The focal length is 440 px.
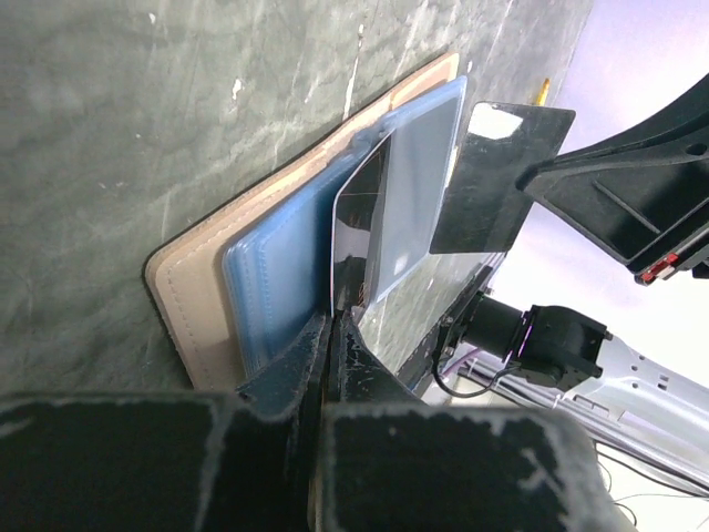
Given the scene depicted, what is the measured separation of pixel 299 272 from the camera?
12.3 cm

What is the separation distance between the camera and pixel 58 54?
0.198ft

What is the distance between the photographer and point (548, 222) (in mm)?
734

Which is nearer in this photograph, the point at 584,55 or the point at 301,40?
the point at 301,40

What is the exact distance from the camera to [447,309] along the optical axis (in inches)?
17.70

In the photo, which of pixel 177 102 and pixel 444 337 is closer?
pixel 177 102

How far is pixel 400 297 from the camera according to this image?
0.271 m

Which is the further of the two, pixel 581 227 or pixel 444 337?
pixel 444 337

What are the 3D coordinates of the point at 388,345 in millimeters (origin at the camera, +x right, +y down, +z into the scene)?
(23, 51, 292)

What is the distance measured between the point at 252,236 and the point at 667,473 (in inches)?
36.93

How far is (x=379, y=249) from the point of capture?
0.174 m

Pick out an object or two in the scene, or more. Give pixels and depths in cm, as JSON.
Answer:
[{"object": "card holder", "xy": [191, 290], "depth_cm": 9.5}]

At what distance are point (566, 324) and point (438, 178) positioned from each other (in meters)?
0.352

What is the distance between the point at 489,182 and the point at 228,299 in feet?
0.527

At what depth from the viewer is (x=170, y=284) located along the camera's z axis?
0.295ft

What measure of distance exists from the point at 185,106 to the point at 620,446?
92.9 cm

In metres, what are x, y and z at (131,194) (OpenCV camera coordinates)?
(-0.041, -0.014, 0.079)

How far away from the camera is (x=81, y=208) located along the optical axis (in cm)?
7.2
